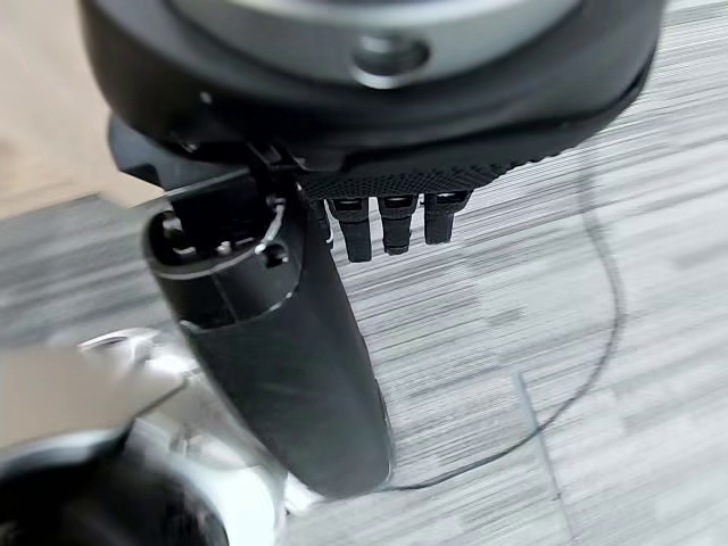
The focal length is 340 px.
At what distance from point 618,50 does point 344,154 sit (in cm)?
3.9

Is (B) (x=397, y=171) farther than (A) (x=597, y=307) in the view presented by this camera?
No

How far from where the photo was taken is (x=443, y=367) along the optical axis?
63.1 centimetres

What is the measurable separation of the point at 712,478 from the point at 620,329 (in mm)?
333

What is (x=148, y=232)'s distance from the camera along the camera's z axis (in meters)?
0.068

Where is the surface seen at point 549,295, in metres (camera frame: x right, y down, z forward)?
(0.349, 0.018, 0.645)

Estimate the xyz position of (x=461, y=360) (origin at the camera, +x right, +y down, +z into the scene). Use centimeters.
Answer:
(18.0, 13.7, 63.4)

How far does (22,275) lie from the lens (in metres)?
0.588

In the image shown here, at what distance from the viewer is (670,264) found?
66.5 cm

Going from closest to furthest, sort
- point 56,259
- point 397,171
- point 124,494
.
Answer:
point 397,171, point 124,494, point 56,259

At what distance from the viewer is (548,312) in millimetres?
643

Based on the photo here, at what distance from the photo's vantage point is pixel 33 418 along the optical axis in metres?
0.133

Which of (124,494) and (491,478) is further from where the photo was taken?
(491,478)

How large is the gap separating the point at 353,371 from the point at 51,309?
0.728 m

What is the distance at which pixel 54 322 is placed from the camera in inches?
23.15

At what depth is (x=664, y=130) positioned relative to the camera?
26.81 inches

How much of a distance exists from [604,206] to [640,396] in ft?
1.178

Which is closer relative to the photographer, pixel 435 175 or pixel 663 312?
pixel 435 175

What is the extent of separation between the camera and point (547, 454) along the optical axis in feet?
2.036

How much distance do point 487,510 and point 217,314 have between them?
0.720 meters

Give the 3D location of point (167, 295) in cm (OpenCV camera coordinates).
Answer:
(-3.6, 0.2, 6.5)

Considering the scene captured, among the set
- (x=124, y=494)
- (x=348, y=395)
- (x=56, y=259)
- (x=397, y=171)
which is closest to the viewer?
(x=397, y=171)

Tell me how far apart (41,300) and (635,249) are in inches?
42.30
